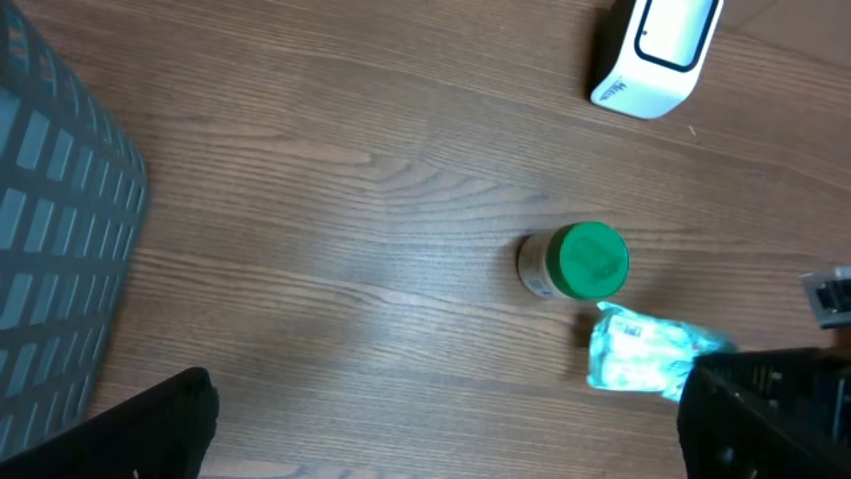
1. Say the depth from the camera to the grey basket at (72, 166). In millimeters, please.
223 millimeters
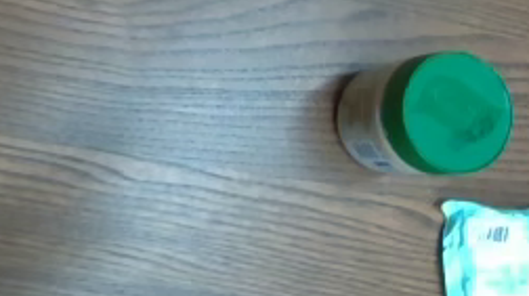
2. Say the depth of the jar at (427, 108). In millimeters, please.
353 millimeters
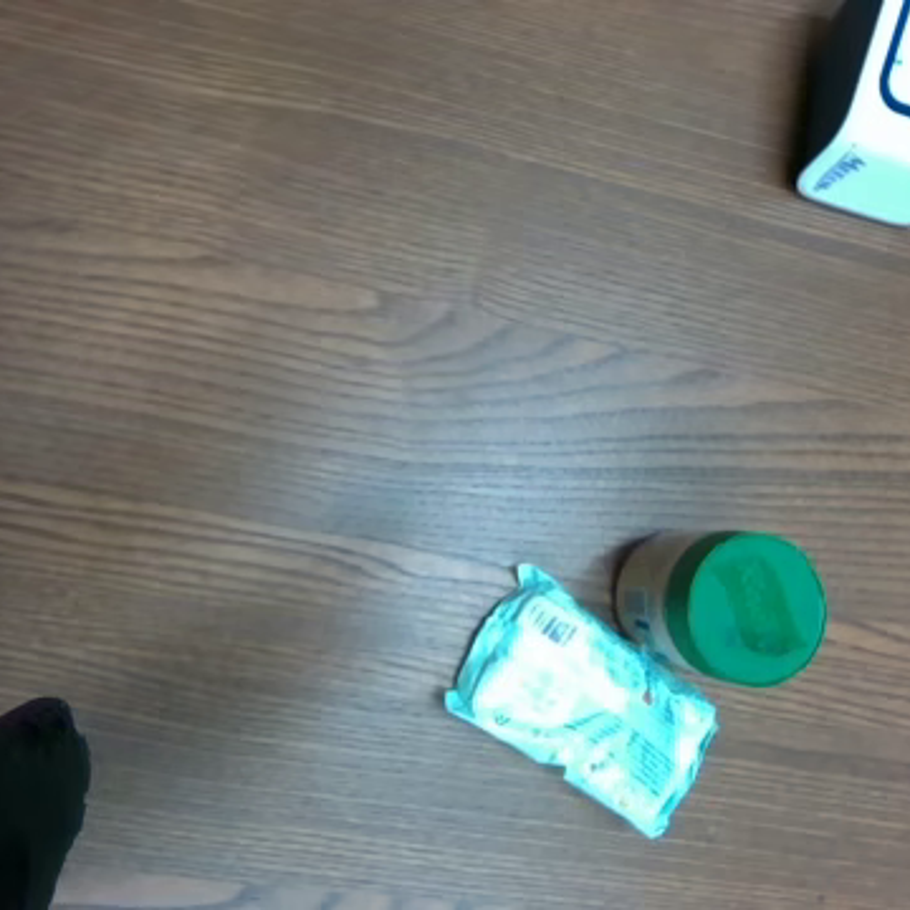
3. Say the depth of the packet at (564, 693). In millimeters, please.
384 millimeters
